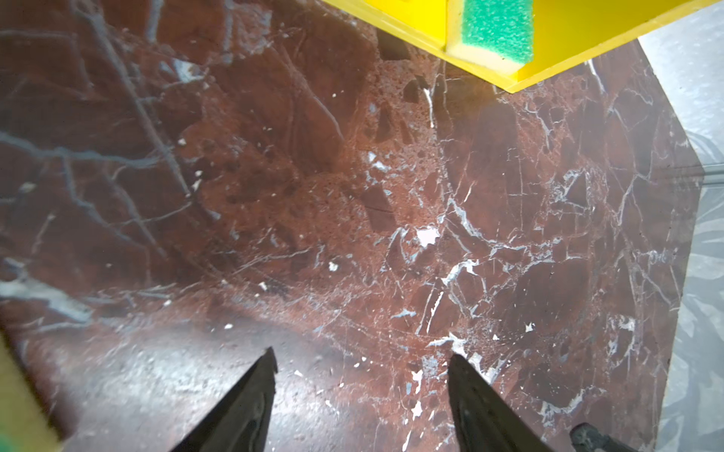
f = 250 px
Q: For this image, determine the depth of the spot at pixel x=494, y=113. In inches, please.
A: about 8.8 in
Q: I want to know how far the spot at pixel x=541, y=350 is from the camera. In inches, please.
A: about 10.3 in
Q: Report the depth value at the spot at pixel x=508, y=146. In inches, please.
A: about 9.2 in
